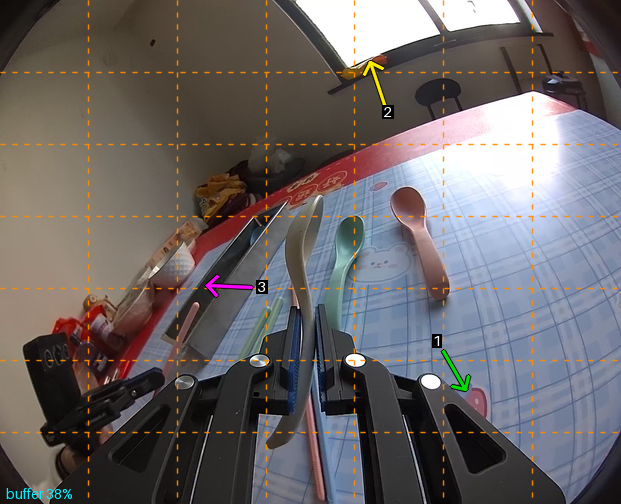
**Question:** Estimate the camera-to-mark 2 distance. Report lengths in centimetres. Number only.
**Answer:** 84.1

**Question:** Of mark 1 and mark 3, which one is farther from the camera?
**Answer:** mark 3

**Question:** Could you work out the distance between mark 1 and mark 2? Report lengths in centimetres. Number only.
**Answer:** 127.9

